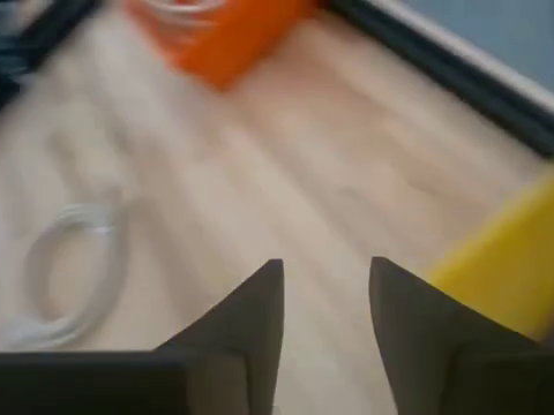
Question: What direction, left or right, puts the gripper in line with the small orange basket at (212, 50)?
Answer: left

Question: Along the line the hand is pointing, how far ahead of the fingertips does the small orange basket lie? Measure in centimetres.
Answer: 25.3

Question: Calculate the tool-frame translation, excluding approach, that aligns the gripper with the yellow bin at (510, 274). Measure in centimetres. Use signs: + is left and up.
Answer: [-9.5, -3.7]

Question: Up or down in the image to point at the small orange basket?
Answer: up

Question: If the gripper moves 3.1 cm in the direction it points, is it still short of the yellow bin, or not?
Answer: yes

